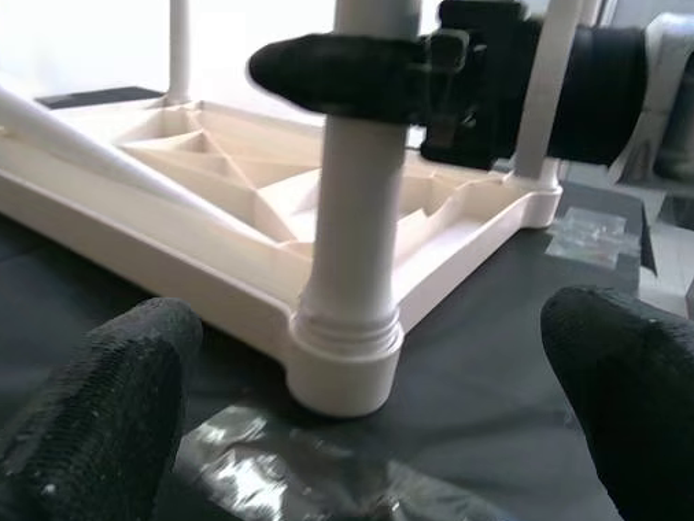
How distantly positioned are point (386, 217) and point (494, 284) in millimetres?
218

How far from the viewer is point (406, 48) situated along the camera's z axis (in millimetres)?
204

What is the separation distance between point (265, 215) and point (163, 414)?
1.140 ft

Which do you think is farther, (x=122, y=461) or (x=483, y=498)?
(x=483, y=498)

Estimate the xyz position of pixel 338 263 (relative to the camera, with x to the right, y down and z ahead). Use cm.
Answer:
(-0.4, 0.2, 25.4)

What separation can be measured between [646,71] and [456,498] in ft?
0.598

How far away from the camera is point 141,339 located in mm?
77

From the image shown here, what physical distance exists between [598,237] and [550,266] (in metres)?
0.106

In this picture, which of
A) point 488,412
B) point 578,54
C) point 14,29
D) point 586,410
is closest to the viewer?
point 586,410

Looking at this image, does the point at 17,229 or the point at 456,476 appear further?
the point at 17,229

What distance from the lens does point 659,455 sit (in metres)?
0.070

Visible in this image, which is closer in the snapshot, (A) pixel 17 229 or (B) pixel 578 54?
(B) pixel 578 54

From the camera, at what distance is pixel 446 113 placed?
0.666ft

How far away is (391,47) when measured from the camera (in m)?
0.204

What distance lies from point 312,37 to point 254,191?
9.13 inches

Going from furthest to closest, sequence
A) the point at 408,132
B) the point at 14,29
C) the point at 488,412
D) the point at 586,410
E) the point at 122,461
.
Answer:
the point at 14,29 > the point at 488,412 > the point at 408,132 > the point at 586,410 > the point at 122,461

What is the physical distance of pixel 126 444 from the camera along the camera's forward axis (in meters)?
0.067

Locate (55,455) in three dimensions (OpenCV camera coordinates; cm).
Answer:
(-3.0, 2.0, 5.8)

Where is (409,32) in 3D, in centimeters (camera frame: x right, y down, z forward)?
(2.4, -8.7, 21.2)

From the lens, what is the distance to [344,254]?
0.824 ft

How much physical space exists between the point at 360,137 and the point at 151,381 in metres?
0.168

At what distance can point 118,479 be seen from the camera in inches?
2.56

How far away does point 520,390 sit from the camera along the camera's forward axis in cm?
32.0
